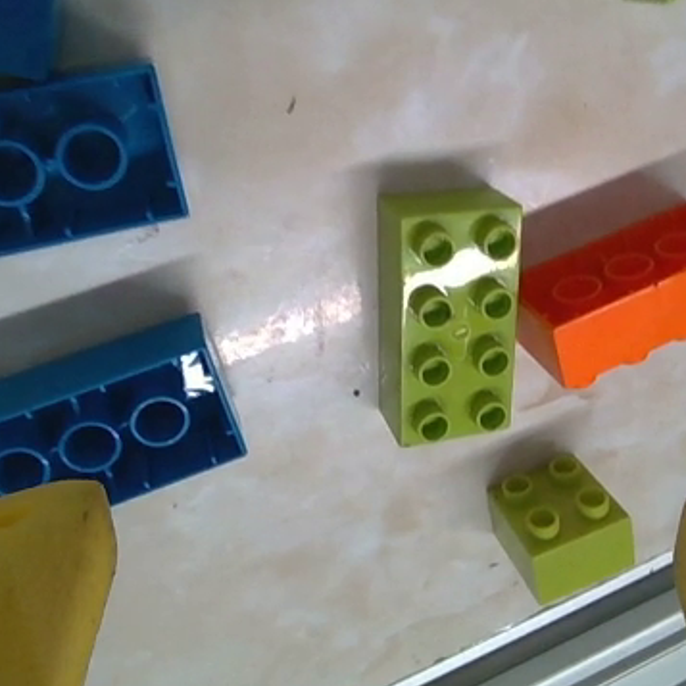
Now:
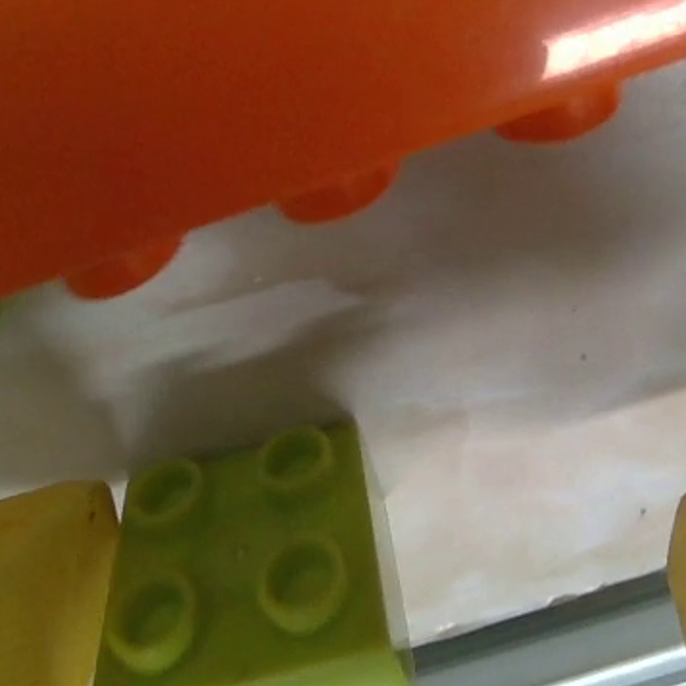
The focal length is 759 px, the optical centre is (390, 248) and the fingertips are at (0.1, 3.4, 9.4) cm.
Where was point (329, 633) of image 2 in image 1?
[608, 516]
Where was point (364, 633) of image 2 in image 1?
[621, 514]
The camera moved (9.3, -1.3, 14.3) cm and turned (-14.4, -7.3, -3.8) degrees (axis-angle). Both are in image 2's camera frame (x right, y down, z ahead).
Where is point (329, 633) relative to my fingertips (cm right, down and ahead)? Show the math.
Match in image 1: (608, 516)
Lens distortion: small
With the camera's turn undone = (608, 516) rotated by (14.4, 7.3, 3.8) degrees = (689, 338)
Disparity in x = 689 - 329 = 360 px
Pixels from centre = 689 - 390 = 299 px
Depth = (focal length × move right - pixels from centre × move ahead) / disparity = (759 × 9.3 - 299 × 14.3) / 360 = (7058.7 - 4275.7) / 360 = 2783 / 360 = 7.7 cm
Right of the camera = (x - centre x) × depth / focal length = (329 - 390) × 7.7 / 759 = -0.6 cm
Down from the camera = (y - centre y) × depth / focal length = (633 - 248) × 7.7 / 759 = 3.9 cm
From the fingertips = (right, down, depth) - fingertips = (-0.6, 3.9, 7.7) - (0.1, 3.4, 9.4) = (-0.7, 0.5, -1.7) cm
Would the fingertips close on that exact spot? yes
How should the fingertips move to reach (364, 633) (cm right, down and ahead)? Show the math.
Match in image 1: (621, 514)
Lens distortion: small
With the camera's turn undone = (621, 514) rotated by (14.4, 7.3, 3.8) degrees = (703, 338)
Disparity in x = 703 - 364 = 339 px
Pixels from centre = 703 - 390 = 313 px
Depth = (focal length × move right - pixels from centre × move ahead) / disparity = (759 × 9.3 - 313 × 14.3) / 339 = (7058.7 - 4475.9) / 339 = 2582.8 / 339 = 7.6 cm
Right of the camera = (x - centre x) × depth / focal length = (364 - 390) × 7.6 / 759 = -0.3 cm
Down from the camera = (y - centre y) × depth / focal length = (633 - 248) × 7.6 / 759 = 3.9 cm
From the fingertips = (right, down, depth) - fingertips = (-0.3, 3.9, 7.6) - (0.1, 3.4, 9.4) = (-0.4, 0.5, -1.8) cm
Would the fingertips close on that exact spot? yes
